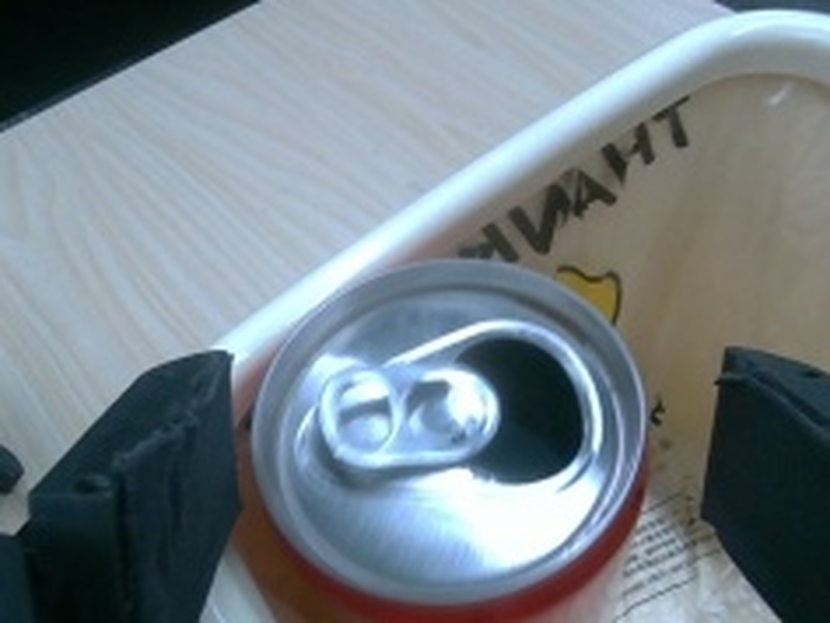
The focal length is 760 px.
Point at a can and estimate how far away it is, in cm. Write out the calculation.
Pixel: (450, 421)
Edges: (255, 446), (622, 551)
Apparent span = √((622 - 255)² + (551 - 446)²) = 382 px
True span ≈ 5.0 cm
Distance = focal length × true span / apparent span = 760 × 5.0 / 382 = 9.9 cm
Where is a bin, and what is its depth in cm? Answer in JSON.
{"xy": [796, 194], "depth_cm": 17.1}
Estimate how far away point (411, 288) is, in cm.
11.9
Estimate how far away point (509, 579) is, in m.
0.094
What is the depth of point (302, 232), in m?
0.335
